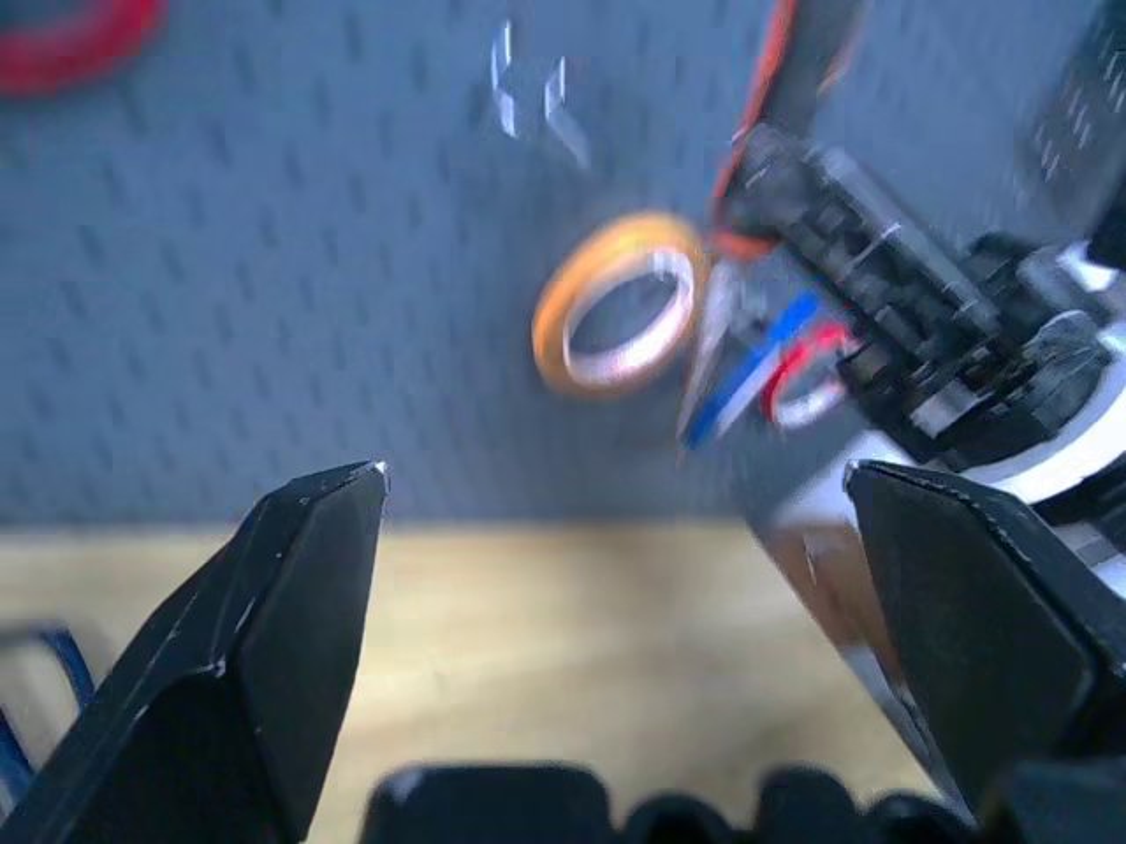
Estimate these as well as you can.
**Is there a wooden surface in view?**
Yes, there is a light wooden surface in the lower part of the picture.

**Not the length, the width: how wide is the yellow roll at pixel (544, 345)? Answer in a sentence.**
The yellow roll at pixel (544, 345) has a width of 4.5 inches.

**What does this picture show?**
A blurry view past two dark gripper fingers shows a grey pegboard with rolls of tape and other items hanging on it, a light wooden surface below, and black and white machinery on the right.

